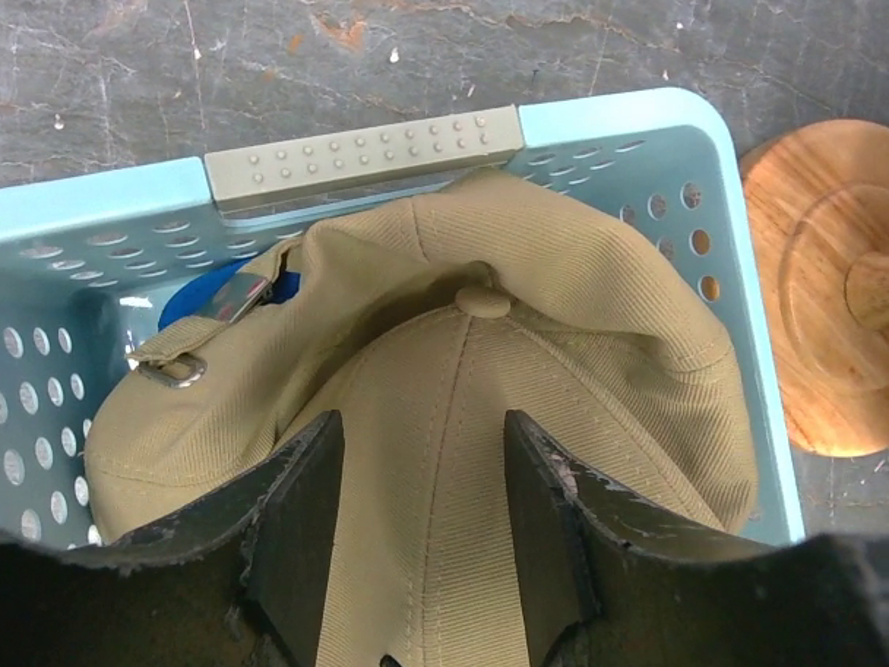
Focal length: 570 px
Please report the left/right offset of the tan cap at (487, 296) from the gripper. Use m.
0.018 m right.
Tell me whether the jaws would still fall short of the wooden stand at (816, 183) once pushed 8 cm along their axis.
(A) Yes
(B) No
A
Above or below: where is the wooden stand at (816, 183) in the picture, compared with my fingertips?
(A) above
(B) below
A
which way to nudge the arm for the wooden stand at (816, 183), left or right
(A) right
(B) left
A
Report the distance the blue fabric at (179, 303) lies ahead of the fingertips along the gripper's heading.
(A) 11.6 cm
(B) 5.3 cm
B
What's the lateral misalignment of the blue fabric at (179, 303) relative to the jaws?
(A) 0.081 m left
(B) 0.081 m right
A
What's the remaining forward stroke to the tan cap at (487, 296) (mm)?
28 mm.
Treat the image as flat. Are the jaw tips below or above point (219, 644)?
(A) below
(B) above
B
